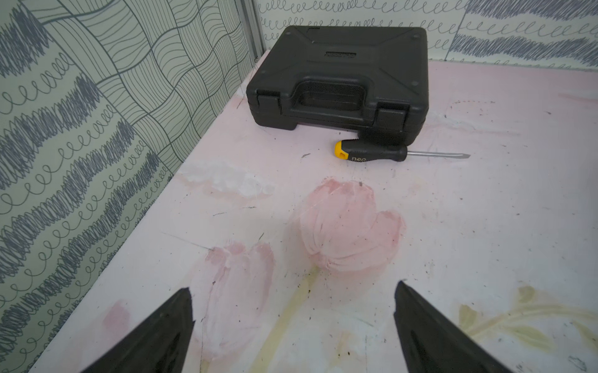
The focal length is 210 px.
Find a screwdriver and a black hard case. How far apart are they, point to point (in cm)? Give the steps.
Screwdriver: at (373, 153), depth ≈ 25.9 cm
Black hard case: at (339, 81), depth ≈ 26.9 cm
Gap across the image ≈ 9.7 cm
Depth gap = 26.9 - 25.9 = 1.0 cm
Total distance = √(gap across the image² + depth gap²) = √(9.7² + 1.0²) = 9.8 cm
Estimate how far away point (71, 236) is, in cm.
24.3
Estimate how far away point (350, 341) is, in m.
0.178
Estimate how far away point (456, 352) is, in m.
0.062
